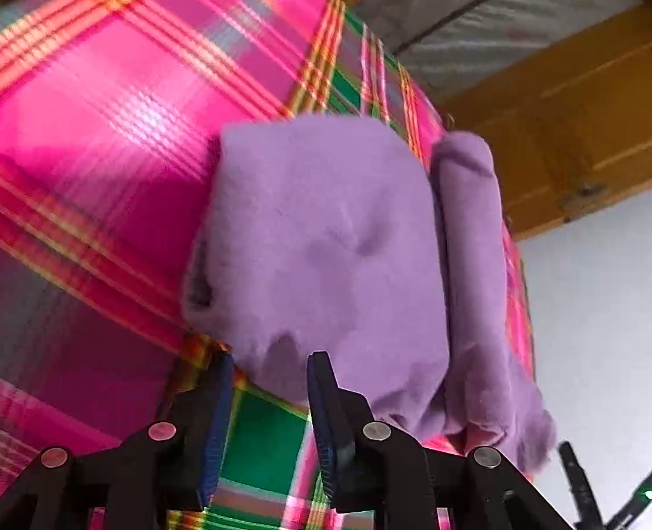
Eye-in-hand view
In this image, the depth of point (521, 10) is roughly 124.1 centimeters.
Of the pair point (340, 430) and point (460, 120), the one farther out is point (460, 120).
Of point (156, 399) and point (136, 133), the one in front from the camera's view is point (156, 399).
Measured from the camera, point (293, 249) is 14.2 centimeters away.
